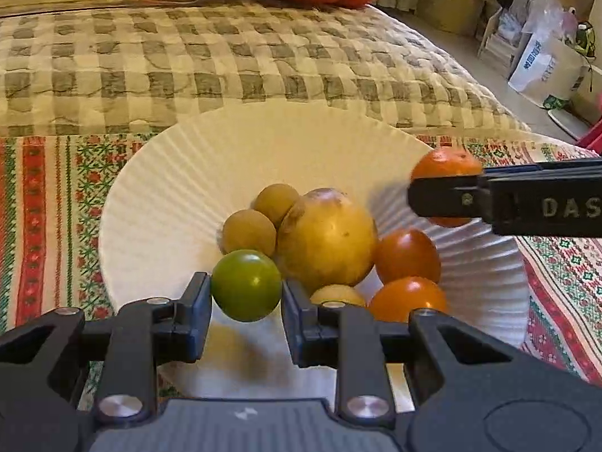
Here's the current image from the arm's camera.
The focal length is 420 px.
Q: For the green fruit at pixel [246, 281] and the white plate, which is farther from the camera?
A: the white plate
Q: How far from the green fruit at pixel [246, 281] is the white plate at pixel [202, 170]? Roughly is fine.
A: 100 mm
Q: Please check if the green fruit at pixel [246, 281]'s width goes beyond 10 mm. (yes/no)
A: yes
